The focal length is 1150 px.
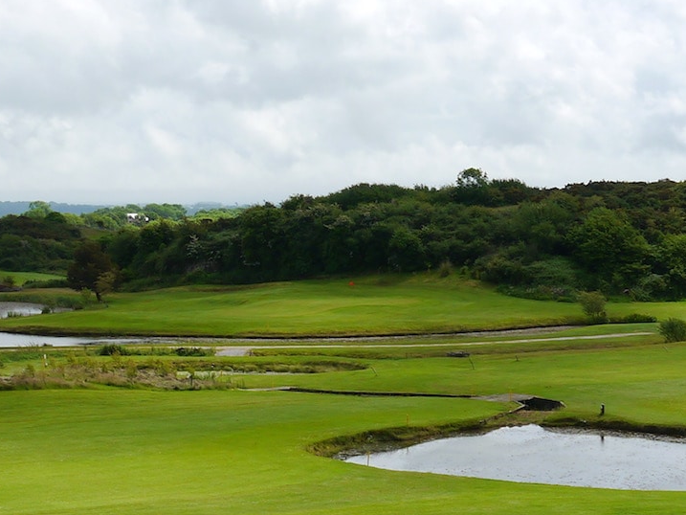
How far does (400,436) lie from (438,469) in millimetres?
4969

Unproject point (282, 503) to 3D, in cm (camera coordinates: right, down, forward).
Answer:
(-187, 762, 3507)

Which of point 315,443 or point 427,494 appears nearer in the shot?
point 427,494

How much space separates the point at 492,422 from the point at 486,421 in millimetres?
285

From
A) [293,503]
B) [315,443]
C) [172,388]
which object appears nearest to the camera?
[293,503]

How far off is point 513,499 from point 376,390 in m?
31.5

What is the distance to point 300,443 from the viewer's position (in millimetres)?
48131

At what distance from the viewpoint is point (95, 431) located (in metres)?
50.0

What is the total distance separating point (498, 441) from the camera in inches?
2038

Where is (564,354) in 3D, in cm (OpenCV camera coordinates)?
(1509, 684, 8077)

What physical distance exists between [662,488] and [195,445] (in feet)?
60.3

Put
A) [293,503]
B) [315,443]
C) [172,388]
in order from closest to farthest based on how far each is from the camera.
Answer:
[293,503] → [315,443] → [172,388]

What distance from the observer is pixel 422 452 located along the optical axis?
1936 inches

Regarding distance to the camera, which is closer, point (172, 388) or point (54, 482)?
point (54, 482)

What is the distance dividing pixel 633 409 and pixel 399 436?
13781mm

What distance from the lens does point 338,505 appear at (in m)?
34.4

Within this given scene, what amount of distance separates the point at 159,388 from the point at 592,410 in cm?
2498

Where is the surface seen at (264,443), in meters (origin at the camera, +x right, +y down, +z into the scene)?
(-3.33, 7.90, 48.01)

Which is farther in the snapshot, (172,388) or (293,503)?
(172,388)

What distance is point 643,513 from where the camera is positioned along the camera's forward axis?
103ft

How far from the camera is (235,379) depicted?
7259 centimetres

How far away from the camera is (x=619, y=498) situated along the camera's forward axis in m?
35.0

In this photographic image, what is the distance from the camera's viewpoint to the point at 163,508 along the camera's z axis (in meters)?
32.2
